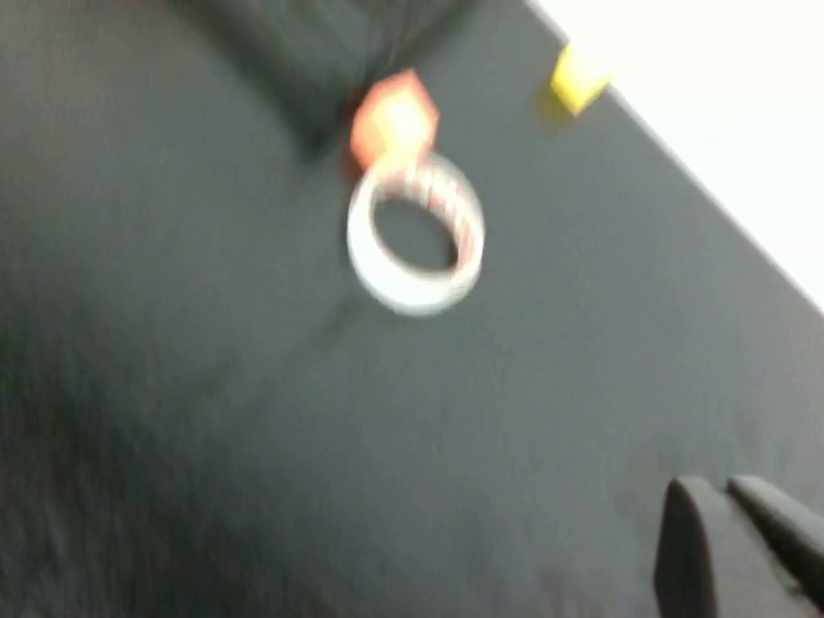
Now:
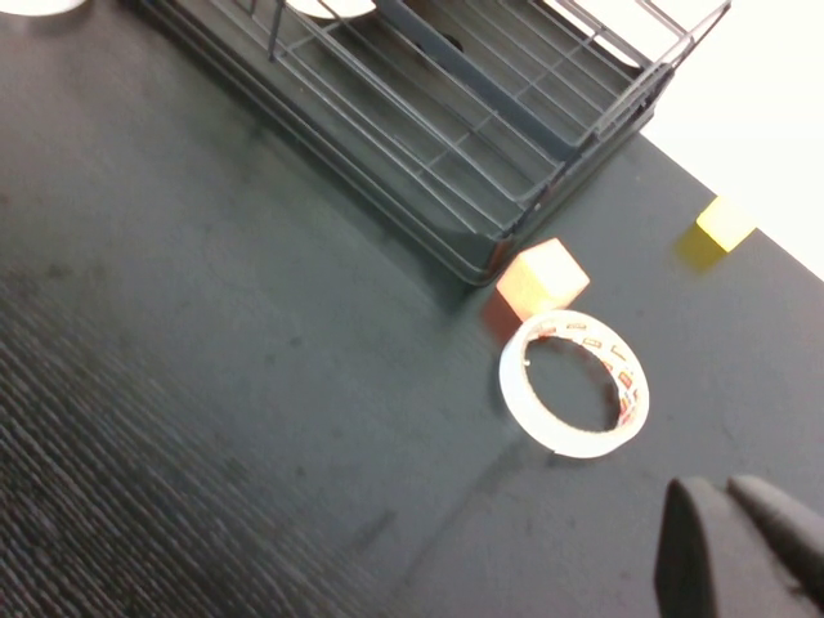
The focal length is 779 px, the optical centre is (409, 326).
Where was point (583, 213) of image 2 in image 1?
[443, 65]
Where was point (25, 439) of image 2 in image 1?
out of view
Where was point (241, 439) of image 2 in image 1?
[88, 282]
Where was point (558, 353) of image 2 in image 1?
[406, 205]
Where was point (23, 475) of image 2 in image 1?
out of view
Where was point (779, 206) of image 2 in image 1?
[632, 65]
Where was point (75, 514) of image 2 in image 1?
out of view
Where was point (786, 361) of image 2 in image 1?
[619, 215]
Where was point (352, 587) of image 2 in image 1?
[198, 415]
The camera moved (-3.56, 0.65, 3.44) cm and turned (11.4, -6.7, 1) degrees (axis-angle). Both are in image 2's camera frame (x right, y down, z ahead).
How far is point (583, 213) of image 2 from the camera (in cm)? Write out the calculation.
In image 1: (443, 65)
Lens distortion: small
Without the rotation = (443, 65) rotated by (-11.4, 6.7, -1) degrees = (529, 226)
Disparity in x = 529 - 583 = -54 px
Pixels from centre = 529 - 409 = 120 px
Depth = (focal length * move right - pixels from centre * move ahead) / disparity = (779 * (-3.56) - 120 * 3.44) / (-54) = (-2773.24 - 412.8) / (-54) = -3186.04 / (-54) = 59.0 cm
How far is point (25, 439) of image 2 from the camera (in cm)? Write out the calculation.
In image 1: out of view, so can't triangulate
Depth by eye ≈ 37.0 cm
